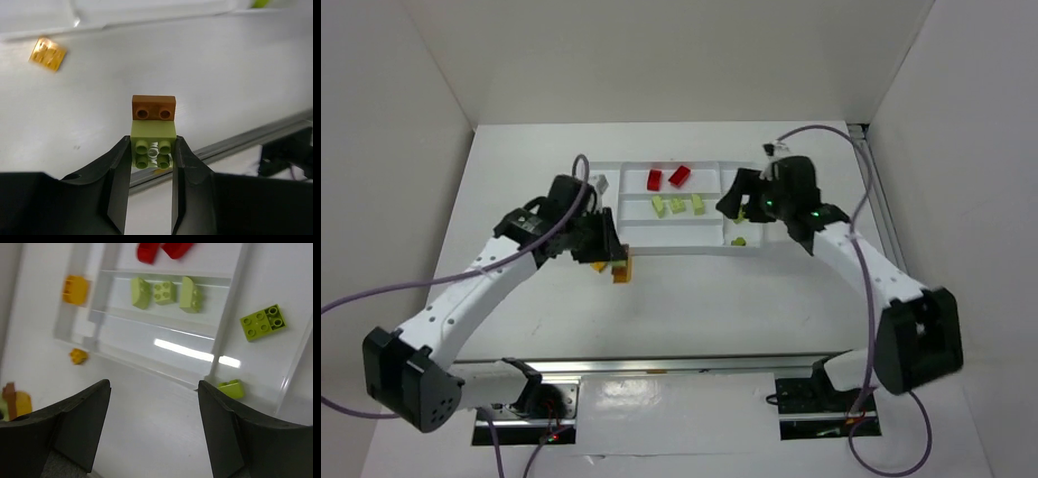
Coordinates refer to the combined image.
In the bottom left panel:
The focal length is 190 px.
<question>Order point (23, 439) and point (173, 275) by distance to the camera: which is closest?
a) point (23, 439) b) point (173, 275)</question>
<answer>a)</answer>
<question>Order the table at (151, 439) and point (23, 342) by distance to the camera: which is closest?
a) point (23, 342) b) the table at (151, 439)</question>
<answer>b)</answer>
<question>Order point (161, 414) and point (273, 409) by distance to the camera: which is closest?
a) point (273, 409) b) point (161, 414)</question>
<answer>a)</answer>
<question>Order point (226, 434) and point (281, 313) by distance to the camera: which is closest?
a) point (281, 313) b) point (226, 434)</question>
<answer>b)</answer>
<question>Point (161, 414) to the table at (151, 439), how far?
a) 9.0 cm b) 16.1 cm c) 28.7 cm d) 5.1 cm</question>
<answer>d)</answer>
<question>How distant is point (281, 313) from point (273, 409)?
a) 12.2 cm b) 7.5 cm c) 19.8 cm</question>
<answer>a)</answer>
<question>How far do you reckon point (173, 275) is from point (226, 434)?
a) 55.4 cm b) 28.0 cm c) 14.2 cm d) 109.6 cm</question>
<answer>b)</answer>
